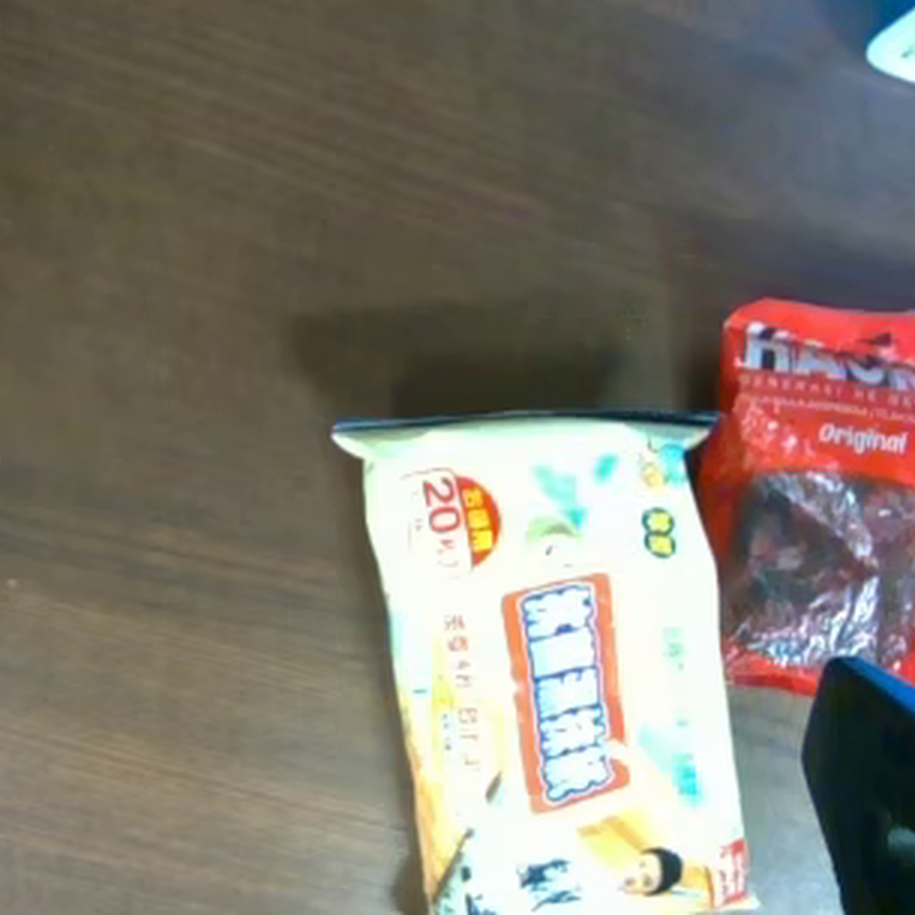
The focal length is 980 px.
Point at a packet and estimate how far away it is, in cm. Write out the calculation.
Position in the image: (538, 544)
Edge pixels: (397, 679), (714, 651)
Span in the image = √((714 − 397)² + (679 − 651)²) = 318 px
Real span ≈ 11.4 cm
Distance from the camera = focal length × real span ÷ span in the image = 980 × 11.4 ÷ 318 = 35.1 cm
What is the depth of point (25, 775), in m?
0.370
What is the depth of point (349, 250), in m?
0.375
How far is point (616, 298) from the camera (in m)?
0.385
